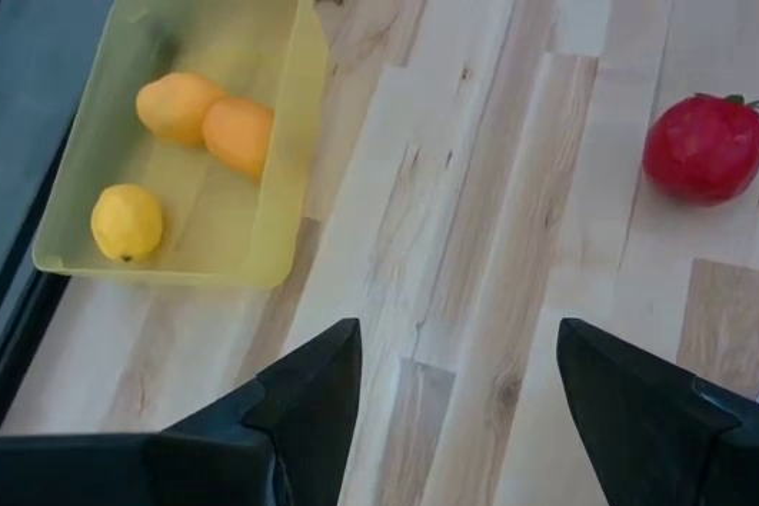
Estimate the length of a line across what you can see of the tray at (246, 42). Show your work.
Physical size ≈ 19.2 cm
Edges: (76, 124), (312, 153)
Size in the image = √((312 - 76)² + (153 - 124)²) = 238 px
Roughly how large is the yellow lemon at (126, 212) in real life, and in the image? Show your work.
Physical size ≈ 6.3 cm
Edges: (126, 185), (126, 260)
Size in the image = 260 - 185 = 75 px
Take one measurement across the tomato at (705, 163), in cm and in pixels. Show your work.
Physical size ≈ 6.3 cm
Edges: (704, 205), (707, 96)
Size in the image = √((707 - 704)² + (205 - 96)²) = 109 px
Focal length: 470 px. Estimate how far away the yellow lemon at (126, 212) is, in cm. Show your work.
Depth = focal length × physical size / size in the image = 470 × 6.3 / 75 = 39.5 cm
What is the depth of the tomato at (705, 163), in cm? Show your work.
Depth = focal length × physical size / size in the image = 470 × 6.3 / 109 = 27.2 cm
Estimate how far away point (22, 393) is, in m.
0.392
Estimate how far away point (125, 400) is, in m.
0.368
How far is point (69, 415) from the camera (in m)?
0.376
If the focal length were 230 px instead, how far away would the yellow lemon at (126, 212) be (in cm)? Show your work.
Depth = focal length × physical size / size in the image = 230 × 6.3 / 75 = 19.3 cm
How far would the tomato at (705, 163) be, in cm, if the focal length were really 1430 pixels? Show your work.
Depth = focal length × physical size / size in the image = 1430 × 6.3 / 109 = 82.7 cm
